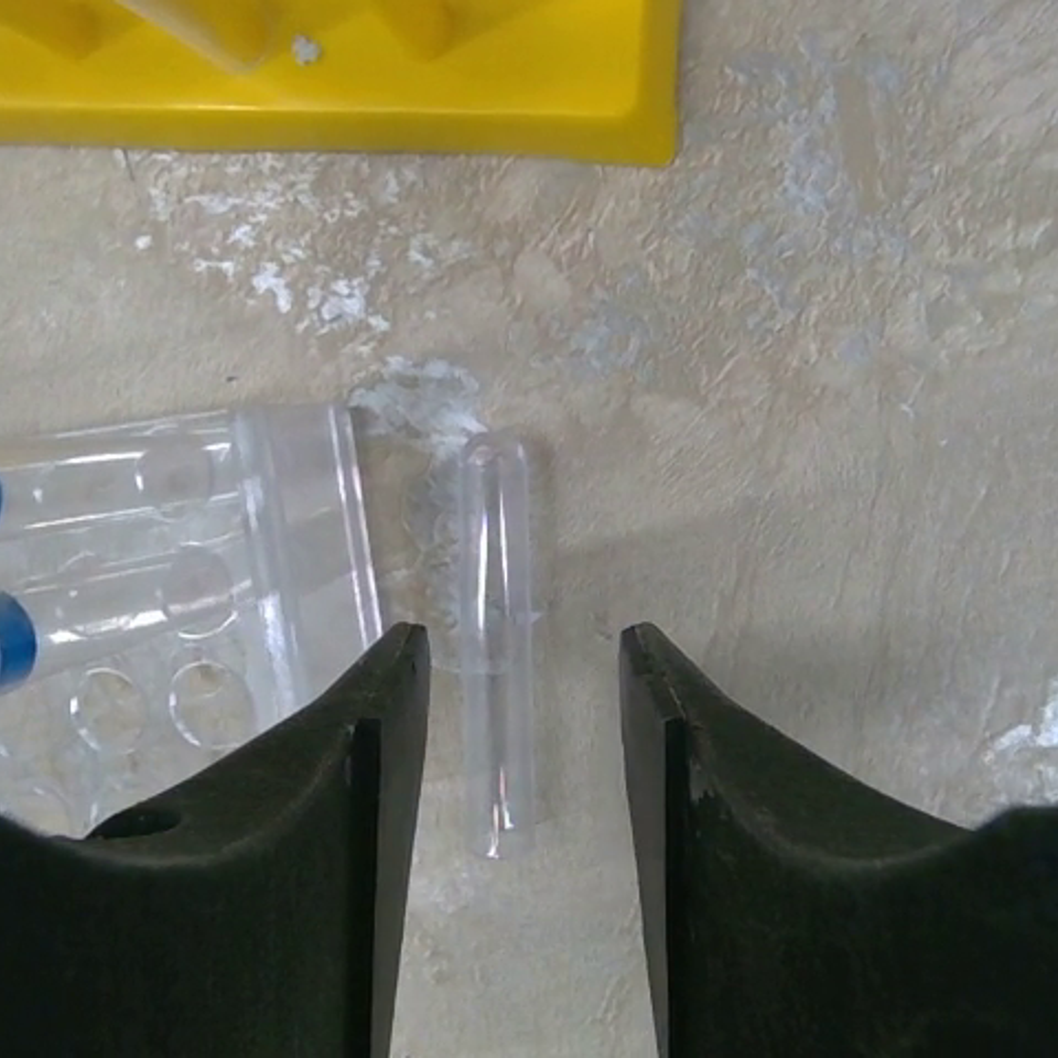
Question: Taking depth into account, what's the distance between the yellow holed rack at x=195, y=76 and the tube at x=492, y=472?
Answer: 3.3 in.

